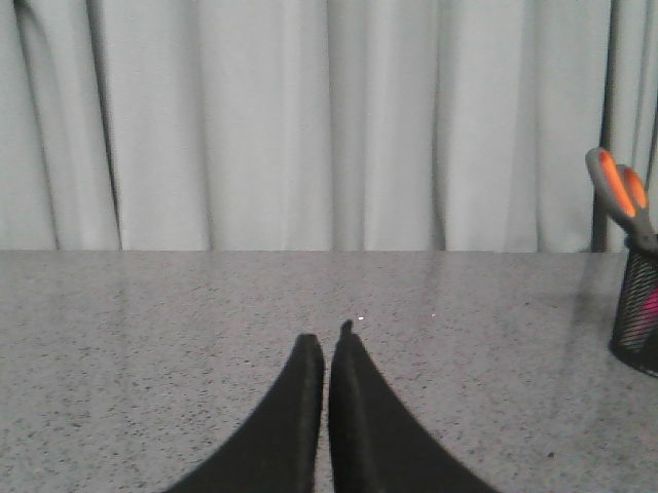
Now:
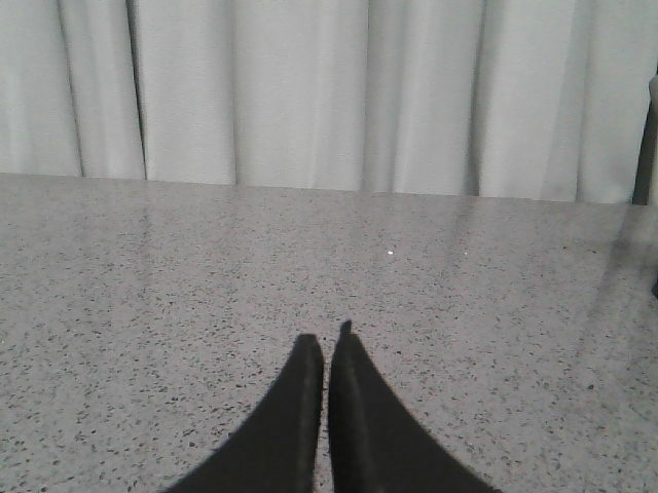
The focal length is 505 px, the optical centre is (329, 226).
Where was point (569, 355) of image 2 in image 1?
[530, 422]
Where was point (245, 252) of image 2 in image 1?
[220, 325]
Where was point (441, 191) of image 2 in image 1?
[410, 247]
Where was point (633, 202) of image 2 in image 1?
[592, 251]
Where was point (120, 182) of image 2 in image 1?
[95, 253]
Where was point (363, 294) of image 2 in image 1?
hidden
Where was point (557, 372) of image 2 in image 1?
[519, 440]
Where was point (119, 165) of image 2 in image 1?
[94, 237]
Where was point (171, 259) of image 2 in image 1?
[147, 338]
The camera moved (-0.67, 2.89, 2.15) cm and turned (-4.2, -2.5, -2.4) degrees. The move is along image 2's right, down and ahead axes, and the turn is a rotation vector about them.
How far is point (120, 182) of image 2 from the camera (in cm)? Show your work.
Same point in image 1: (95, 253)
Lens distortion: small
With the camera's turn undone = (95, 253) rotated by (4.2, 2.5, 2.4) degrees = (121, 207)
Shift in y = 207 − 182 = 25 px
Pixels from centre = 207 − 226 = -19 px
Depth = (focal length × move down − pixels from centre × move ahead) / shift = (505 × 2.89 − (-19) × 2.15) / 25 = (1459.45 − (-40.85)) / 25 = 1500.3 / 25 = 60.0 cm
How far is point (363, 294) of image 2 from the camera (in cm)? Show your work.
Same point in image 1: hidden, so can't triangulate
Estimated depth ≈ 37.6 cm
